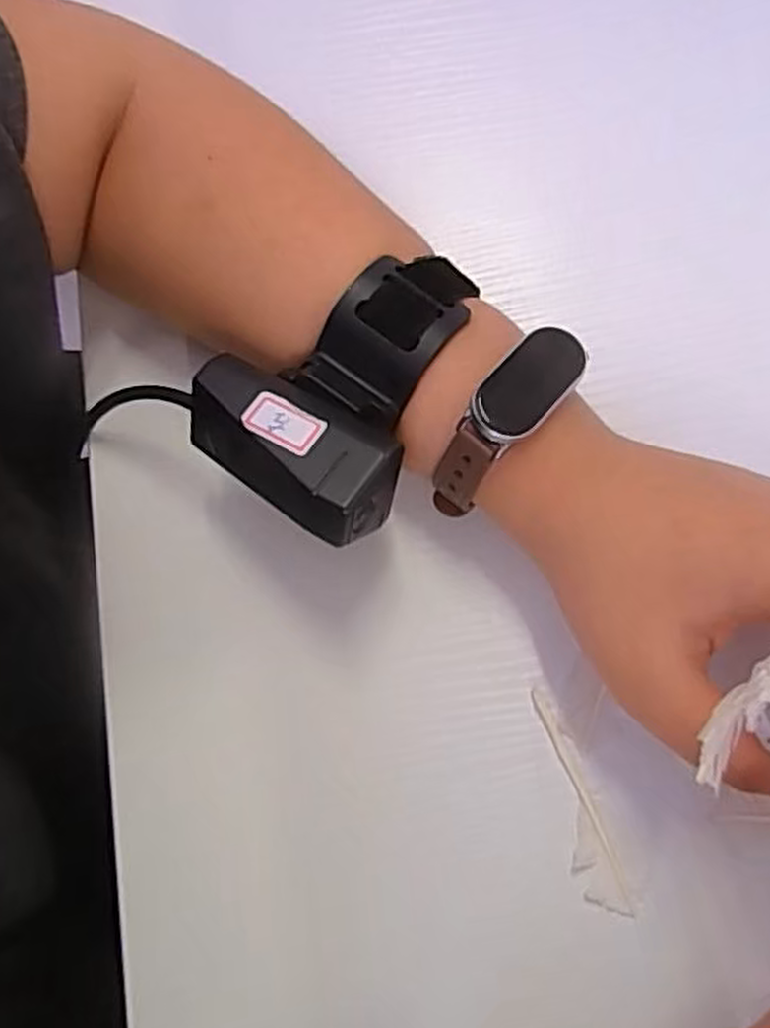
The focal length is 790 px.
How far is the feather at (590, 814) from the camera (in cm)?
25.2
